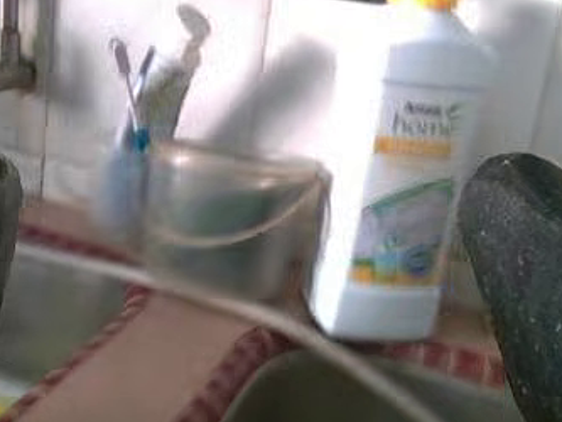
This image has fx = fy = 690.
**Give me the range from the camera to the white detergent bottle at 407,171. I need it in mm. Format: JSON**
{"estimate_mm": 411}

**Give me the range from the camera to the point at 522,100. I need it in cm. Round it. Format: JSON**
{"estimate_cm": 47}

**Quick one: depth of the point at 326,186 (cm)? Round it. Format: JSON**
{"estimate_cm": 44}

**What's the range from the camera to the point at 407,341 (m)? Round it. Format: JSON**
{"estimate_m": 0.46}

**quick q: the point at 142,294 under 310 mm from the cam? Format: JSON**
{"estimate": false}

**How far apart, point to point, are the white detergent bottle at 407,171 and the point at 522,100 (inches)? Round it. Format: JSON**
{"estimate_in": 5}

